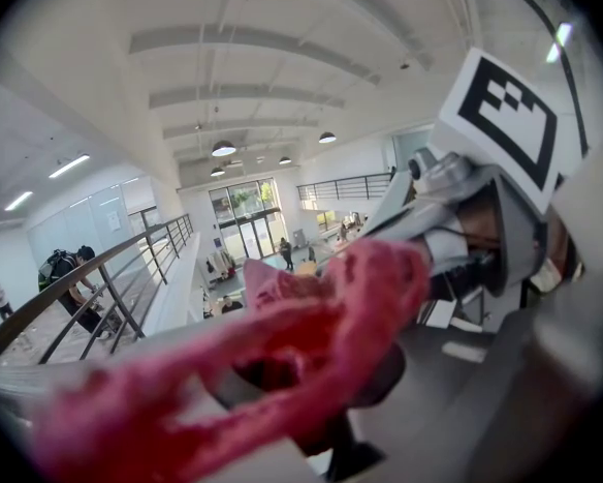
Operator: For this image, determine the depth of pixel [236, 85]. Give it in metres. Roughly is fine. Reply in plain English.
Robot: Estimated at 2.2 metres.
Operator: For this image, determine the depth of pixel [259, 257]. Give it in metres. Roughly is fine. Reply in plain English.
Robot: Estimated at 8.1 metres.
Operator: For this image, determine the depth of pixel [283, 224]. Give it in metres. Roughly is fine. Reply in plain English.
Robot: Estimated at 8.3 metres.
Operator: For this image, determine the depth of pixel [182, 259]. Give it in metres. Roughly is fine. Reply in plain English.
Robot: Estimated at 2.9 metres.
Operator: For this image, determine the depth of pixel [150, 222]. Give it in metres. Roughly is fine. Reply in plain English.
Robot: Estimated at 4.9 metres.
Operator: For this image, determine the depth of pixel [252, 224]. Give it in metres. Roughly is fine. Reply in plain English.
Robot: Estimated at 7.5 metres.
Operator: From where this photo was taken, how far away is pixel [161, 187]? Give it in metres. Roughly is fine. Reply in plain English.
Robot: Maybe 3.2 metres.
